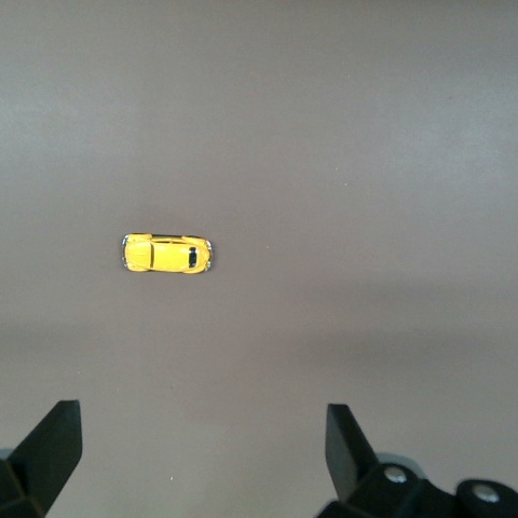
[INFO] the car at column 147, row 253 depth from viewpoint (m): 0.512
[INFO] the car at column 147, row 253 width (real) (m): 0.045
